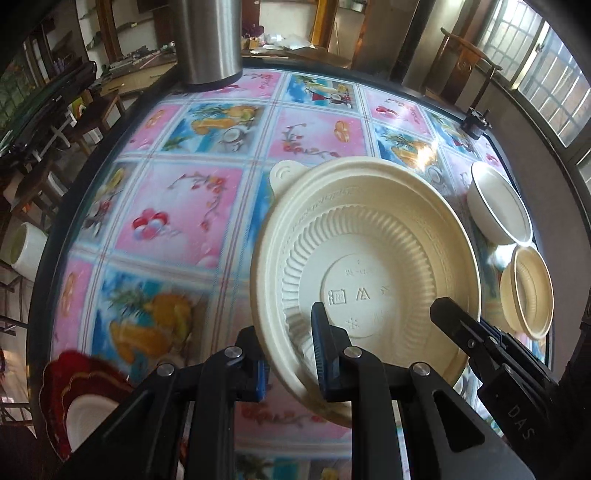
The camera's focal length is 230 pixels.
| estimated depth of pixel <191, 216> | 21.6 cm |
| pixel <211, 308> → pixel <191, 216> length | 9.6 cm |
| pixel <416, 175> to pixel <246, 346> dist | 13.6 cm |
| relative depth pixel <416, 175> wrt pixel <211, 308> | -5.9 cm |
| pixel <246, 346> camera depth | 8.4 cm |
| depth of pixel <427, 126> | 33.9 cm |
